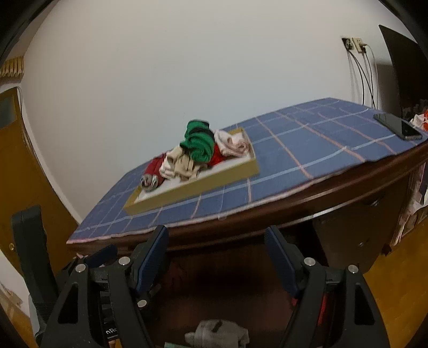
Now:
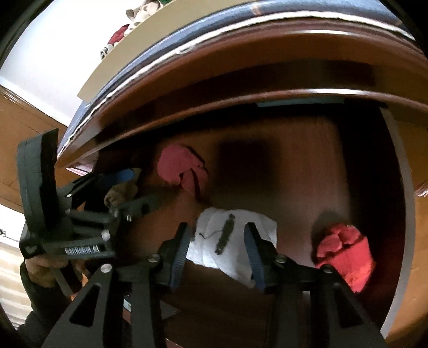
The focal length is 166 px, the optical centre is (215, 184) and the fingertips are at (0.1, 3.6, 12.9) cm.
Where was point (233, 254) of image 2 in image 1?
[224, 333]
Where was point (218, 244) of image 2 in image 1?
[213, 328]
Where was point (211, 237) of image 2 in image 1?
[208, 326]
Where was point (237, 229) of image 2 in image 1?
[223, 326]
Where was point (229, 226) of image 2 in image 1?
[219, 324]
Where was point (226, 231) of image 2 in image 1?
[218, 326]
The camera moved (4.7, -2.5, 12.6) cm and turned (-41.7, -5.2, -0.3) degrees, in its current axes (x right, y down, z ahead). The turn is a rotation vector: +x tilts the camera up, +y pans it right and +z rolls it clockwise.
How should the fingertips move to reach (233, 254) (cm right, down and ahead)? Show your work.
Same point in image 1: (224, 333)
Lens distortion: too large to triangulate
Estimated depth: about 16.4 cm
Right of the camera: about 1.9 cm
Down from the camera: about 7.4 cm
From the fingertips = (right, down, depth) - fingertips = (1.9, 7.4, 16.4) - (0.1, 3.6, 12.9) = (1.8, 3.8, 3.5) cm
Between the fingers? no
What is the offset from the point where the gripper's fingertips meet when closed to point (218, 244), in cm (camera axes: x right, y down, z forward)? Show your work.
Same point in image 1: (213, 328)
Lens distortion: too large to triangulate
Estimated depth: about 17.2 cm
Right of the camera: about 0.3 cm
Down from the camera: about 6.5 cm
From the fingertips = (right, down, depth) - fingertips = (0.3, 6.5, 17.2) - (0.1, 3.6, 12.9) = (0.2, 2.9, 4.3) cm
Between the fingers? no
